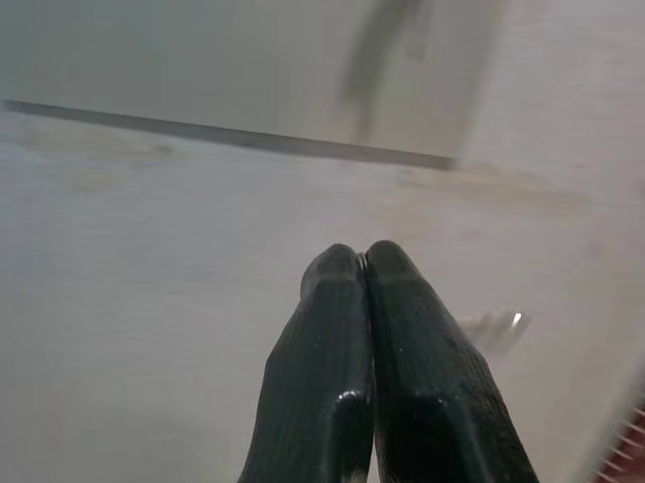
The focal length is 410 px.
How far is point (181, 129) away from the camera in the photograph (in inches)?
9.55

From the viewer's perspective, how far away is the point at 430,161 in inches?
10.69

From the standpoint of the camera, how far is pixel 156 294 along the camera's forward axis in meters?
0.292

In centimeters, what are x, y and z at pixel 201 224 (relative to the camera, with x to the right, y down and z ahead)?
(-8.1, -0.8, 27.2)

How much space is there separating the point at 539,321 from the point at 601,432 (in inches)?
7.73

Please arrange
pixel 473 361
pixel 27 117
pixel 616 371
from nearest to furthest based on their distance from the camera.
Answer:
pixel 473 361
pixel 27 117
pixel 616 371

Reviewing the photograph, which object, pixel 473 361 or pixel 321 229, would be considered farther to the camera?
pixel 321 229

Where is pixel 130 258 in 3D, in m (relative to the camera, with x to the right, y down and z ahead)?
(-0.130, 0.014, 0.276)

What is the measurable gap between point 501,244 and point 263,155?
19.1 cm

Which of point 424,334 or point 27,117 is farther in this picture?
point 27,117

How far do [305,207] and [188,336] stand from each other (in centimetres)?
13.7

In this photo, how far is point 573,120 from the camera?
0.904 ft

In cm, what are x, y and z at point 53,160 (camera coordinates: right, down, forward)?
(-16.0, -4.5, 24.1)

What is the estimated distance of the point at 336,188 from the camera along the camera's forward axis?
0.272 m

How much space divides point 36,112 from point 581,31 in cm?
32.5

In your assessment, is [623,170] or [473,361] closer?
[473,361]

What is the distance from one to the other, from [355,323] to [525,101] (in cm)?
25.5

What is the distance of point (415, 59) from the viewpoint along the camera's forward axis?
238 mm

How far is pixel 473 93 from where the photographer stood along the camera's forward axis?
0.253 metres

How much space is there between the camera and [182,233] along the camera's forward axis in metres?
0.273

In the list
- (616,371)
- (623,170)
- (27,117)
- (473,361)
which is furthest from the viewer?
(616,371)

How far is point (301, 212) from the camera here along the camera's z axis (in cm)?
27.7

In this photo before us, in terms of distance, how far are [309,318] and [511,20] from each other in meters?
0.248
